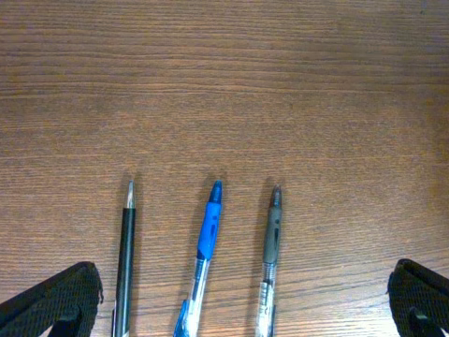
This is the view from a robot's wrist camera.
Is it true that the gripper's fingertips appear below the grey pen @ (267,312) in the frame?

No.

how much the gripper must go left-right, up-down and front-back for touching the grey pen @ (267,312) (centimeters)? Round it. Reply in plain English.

Approximately 1 centimeter to the right, 12 centimeters down and 8 centimeters forward.

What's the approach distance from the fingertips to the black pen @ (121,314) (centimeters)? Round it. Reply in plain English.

7 centimeters ahead.

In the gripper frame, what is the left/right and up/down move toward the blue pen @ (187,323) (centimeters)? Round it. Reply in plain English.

Translate 4 centimeters to the left and 12 centimeters down.

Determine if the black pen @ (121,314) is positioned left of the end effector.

Yes.

